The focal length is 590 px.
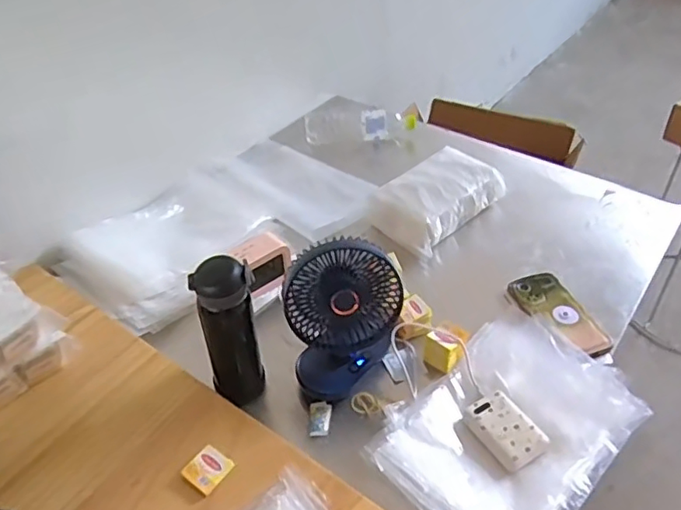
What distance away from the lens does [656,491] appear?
1112 millimetres

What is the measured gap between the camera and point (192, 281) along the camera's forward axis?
672 mm

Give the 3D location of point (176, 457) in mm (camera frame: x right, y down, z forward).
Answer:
(-187, 230, 670)

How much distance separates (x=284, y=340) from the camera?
84.9cm

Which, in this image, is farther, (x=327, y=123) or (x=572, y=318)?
(x=327, y=123)

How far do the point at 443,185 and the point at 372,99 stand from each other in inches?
25.60

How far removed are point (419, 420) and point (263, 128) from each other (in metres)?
0.743

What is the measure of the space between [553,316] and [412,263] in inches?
9.47

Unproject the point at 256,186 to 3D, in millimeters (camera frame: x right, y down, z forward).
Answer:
(-161, -131, 1139)

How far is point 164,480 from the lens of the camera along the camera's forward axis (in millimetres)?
652

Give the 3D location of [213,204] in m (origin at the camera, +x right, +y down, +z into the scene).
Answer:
(-0.236, -0.094, 1.094)

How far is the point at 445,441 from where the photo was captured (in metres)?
0.725

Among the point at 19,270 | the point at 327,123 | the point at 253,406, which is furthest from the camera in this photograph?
the point at 327,123

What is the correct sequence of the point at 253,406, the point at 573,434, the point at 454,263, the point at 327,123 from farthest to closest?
the point at 327,123
the point at 454,263
the point at 253,406
the point at 573,434

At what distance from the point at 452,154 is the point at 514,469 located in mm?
595

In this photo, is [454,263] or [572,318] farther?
[454,263]

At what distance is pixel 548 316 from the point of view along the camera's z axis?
87.1 centimetres

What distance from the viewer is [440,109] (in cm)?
158.4

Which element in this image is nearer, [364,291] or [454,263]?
[364,291]

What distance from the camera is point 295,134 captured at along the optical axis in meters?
1.248

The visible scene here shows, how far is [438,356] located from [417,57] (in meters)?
1.181

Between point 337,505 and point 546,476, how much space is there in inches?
9.73

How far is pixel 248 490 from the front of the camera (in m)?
0.637
